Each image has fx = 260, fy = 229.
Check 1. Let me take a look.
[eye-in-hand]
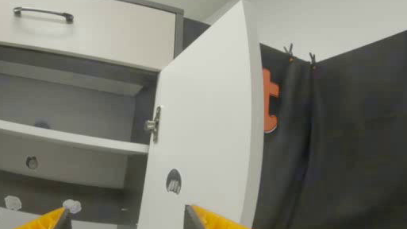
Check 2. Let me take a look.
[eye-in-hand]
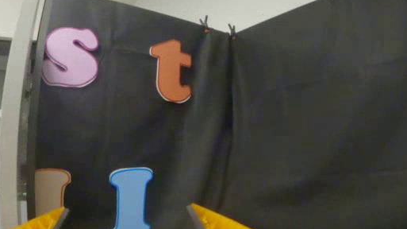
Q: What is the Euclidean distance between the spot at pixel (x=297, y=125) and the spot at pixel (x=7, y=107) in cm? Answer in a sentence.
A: The distance separating the spot at pixel (x=297, y=125) and the spot at pixel (x=7, y=107) is roughly 88.2 centimeters.
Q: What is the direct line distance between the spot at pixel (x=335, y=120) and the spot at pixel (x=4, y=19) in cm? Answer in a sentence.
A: The estimated distance from the spot at pixel (x=4, y=19) to the spot at pixel (x=335, y=120) is 95.6 centimeters.
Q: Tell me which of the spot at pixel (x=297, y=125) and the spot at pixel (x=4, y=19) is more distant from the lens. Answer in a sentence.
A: Seen from the camera, of the spot at pixel (x=297, y=125) and the spot at pixel (x=4, y=19) the further one is the spot at pixel (x=297, y=125).
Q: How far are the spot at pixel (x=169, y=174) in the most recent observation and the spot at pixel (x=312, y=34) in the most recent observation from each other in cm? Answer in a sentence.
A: A straight line from the spot at pixel (x=169, y=174) in the most recent observation to the spot at pixel (x=312, y=34) in the most recent observation would be 81.0 centimeters long.
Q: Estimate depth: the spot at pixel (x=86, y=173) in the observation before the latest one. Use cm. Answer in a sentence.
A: The spot at pixel (x=86, y=173) in the observation before the latest one appears at a camera distance of 59.8 centimeters.
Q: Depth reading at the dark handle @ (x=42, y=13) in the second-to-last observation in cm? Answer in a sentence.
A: From the lens, the dark handle @ (x=42, y=13) in the second-to-last observation is about 35.5 centimeters away.
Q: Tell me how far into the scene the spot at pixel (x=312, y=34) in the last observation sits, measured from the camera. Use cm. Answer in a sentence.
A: The z-distance from the camera to the spot at pixel (x=312, y=34) in the last observation is 90.7 centimeters.
